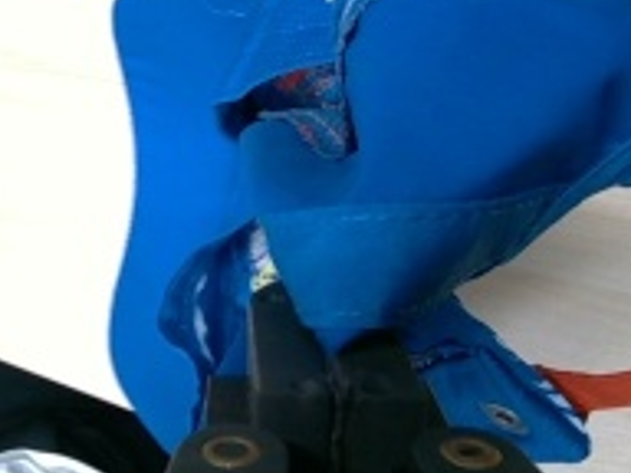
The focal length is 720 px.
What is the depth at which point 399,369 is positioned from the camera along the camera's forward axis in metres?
0.085

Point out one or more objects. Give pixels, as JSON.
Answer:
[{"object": "blue cap", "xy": [471, 146]}]

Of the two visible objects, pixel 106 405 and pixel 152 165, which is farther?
pixel 106 405

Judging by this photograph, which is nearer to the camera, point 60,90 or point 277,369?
point 277,369

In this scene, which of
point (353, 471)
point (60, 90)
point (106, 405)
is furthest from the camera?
point (106, 405)

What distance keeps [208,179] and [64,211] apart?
0.089 metres

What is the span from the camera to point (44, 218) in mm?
339

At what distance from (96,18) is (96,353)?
0.511ft

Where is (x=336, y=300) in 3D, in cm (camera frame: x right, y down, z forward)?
(0.2, 0.8, 9.0)

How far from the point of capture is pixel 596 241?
260 millimetres

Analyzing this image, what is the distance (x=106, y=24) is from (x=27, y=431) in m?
0.255

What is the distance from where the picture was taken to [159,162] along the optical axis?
0.977 ft

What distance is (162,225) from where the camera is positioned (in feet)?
0.982

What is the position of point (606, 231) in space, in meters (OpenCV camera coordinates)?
(0.100, -0.001, 0.258)

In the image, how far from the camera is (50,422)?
0.422m

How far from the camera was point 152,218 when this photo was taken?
0.300 m

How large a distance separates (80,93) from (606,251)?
231 mm

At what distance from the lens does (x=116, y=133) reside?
0.322m
